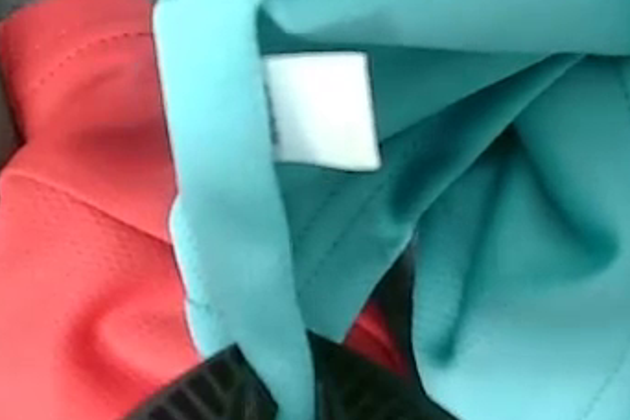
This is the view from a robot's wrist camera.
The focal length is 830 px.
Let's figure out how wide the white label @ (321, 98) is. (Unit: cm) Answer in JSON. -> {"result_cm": 1.3}
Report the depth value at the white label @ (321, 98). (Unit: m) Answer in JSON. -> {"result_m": 0.102}
